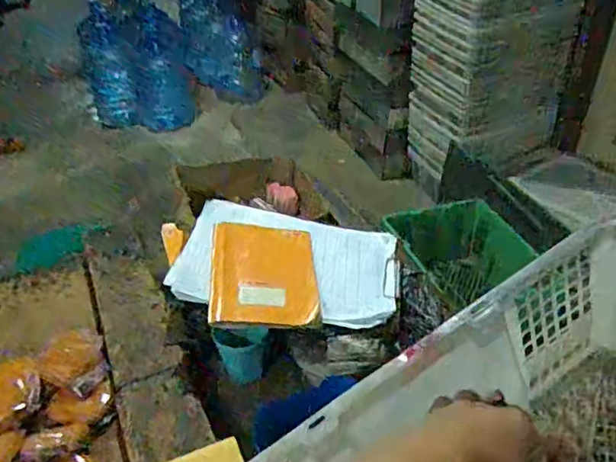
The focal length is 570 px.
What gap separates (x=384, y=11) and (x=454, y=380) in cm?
190.5

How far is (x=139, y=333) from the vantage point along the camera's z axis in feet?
2.866

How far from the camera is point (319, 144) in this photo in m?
2.295

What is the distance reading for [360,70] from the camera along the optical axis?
87.44 inches

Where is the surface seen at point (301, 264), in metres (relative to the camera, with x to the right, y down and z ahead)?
(-0.010, 0.053, 0.901)

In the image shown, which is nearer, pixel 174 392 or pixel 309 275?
pixel 174 392

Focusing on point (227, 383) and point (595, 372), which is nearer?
point (595, 372)

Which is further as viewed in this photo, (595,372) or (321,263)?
(321,263)

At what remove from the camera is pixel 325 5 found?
2.100m

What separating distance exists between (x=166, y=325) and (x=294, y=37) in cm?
148.9

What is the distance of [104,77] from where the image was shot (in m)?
1.129

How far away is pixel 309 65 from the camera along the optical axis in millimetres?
2148

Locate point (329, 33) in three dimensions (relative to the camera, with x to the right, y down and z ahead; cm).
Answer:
(8.4, -75.4, 216.4)

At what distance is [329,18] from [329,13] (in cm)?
1.9

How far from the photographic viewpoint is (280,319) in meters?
0.800

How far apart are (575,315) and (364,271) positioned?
1.387 ft

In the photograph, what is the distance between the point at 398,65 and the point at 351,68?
0.184 metres

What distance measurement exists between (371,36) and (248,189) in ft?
4.133

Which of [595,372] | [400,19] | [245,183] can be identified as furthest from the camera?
[400,19]

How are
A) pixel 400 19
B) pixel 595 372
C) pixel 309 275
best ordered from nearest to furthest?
pixel 595 372
pixel 309 275
pixel 400 19

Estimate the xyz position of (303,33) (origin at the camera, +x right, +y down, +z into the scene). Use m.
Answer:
(-0.018, -0.735, 2.112)

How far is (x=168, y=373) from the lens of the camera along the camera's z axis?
825 mm

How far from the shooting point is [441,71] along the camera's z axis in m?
2.009
